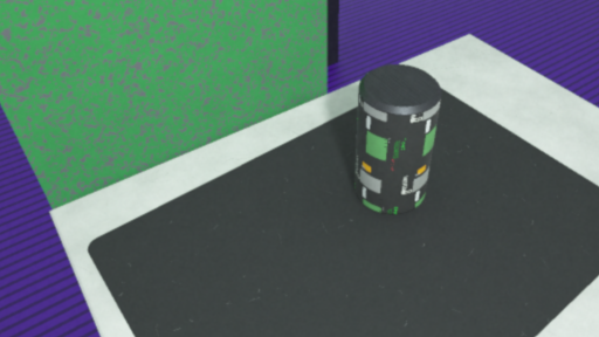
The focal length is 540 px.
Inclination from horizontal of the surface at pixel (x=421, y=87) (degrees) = 0
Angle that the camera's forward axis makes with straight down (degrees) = 46
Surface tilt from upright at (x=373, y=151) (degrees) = 0
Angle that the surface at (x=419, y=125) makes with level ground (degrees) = 90
